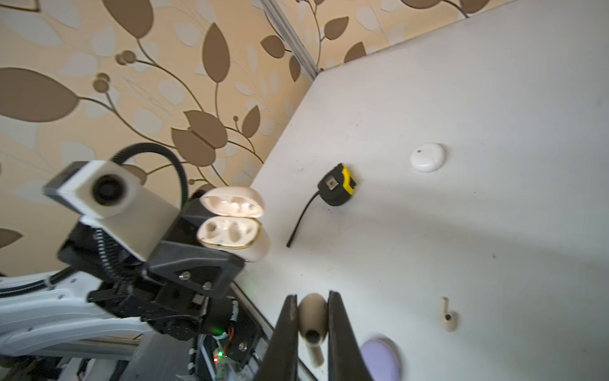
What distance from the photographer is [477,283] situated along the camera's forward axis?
0.238m

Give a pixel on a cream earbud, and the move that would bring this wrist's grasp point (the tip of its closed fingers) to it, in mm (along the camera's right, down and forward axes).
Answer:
[313, 320], offset (1, -2, -13)

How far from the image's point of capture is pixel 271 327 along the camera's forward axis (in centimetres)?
37.1

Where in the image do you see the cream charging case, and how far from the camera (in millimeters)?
(231,232), 153 millimeters

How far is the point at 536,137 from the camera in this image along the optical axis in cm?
27.8

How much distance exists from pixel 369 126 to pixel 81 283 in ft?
1.768

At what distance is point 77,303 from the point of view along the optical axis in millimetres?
270

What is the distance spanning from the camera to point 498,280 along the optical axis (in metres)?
0.230

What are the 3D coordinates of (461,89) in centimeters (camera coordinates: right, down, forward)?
(27.0, -16.2, 39.0)

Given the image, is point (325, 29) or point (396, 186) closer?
point (396, 186)

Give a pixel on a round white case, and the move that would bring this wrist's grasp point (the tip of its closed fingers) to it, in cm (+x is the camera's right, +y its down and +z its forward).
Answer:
(427, 157), offset (18.2, -9.1, 24.2)

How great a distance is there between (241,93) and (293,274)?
22.62 inches

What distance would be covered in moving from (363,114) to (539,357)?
0.459 meters

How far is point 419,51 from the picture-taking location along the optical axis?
52.6 centimetres

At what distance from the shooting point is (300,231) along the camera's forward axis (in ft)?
1.458

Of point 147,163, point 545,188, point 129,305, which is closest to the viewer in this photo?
point 545,188

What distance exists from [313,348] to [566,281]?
267 mm

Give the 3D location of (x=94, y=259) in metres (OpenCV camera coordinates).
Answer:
(-0.218, 0.070, 0.214)

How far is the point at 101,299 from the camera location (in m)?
0.267

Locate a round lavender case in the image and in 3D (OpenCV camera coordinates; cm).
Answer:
(382, 359), at (7.8, 18.2, 23.8)
